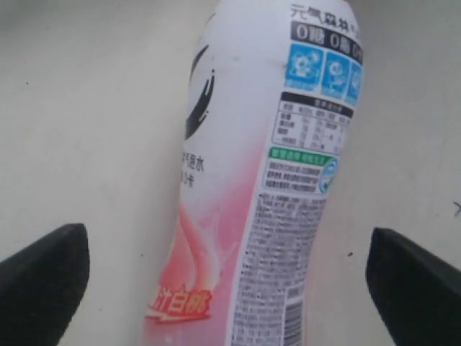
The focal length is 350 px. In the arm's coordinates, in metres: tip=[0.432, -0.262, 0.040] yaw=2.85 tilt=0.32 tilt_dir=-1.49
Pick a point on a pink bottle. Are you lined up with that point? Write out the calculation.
Pink bottle: pixel (245, 180)
Where the gripper would land: (234, 250)
Offset right in the picture ≈ 0.004 m
Offset up in the picture ≈ 0.023 m
Picture right, in the arm's axes = (cos(yaw), sin(yaw)) = (cos(2.85), sin(2.85)) = (-0.958, 0.287)
Picture up, in the arm's axes = (-sin(yaw), cos(yaw)) = (-0.287, -0.958)
Move = offset right × picture right + offset up × picture up = 0.004 × (-0.958, 0.287) + 0.023 × (-0.287, -0.958) = (-0.010, -0.021) m
Target = tip + move = (0.432, -0.262) + (-0.010, -0.021) = (0.422, -0.283) m
Distance to move = √((-0.010)² + (-0.021)²) = 0.023 m
Lined up (within 0.02 m)? 0.023 ≥ 0.02, so no
